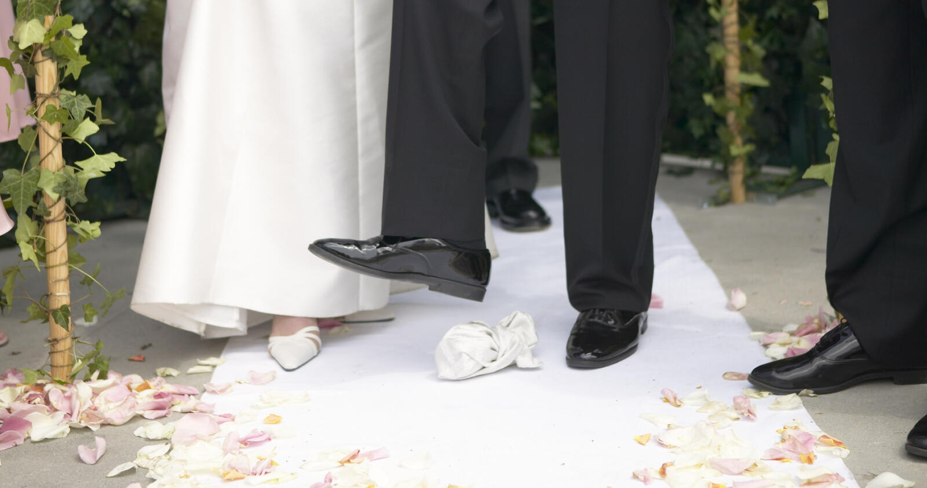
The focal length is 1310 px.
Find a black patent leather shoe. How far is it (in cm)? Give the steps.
Pixel: (412, 263)
Opposite edges: (309, 246), (489, 276)
Size in pixels = sqrt((489 - 309)^2 + (276 - 246)^2) = 182 px
Real size: about 28.9 cm
Depth = focal length * real size / size in pixels = 1310 * 28.9 / 182 = 208.0 cm
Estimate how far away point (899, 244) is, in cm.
193.4
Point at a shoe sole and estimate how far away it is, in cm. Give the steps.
Pixel: (407, 277)
Opposite edges: (309, 249), (483, 296)
Size in pixels = sqrt((483 - 309)^2 + (296 - 249)^2) = 180 px
Real size: about 28.7 cm
Depth = focal length * real size / size in pixels = 1310 * 28.7 / 180 = 208.9 cm
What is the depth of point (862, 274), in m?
1.960
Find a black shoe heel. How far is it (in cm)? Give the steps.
Pixel: (459, 290)
Opposite edges: (429, 285), (485, 294)
Size in pixels = sqrt((485 - 429)^2 + (294 - 285)^2) = 57 px
Real size: about 9.2 cm
Depth = focal length * real size / size in pixels = 1310 * 9.2 / 57 = 211.4 cm
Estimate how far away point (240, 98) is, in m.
2.212
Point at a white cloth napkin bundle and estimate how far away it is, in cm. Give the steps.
Pixel: (486, 347)
Opposite edges: (435, 360), (537, 334)
Size in pixels = sqrt((537 - 435)^2 + (360 - 334)^2) = 105 px
Real size: about 17.1 cm
Depth = focal length * real size / size in pixels = 1310 * 17.1 / 105 = 213.3 cm
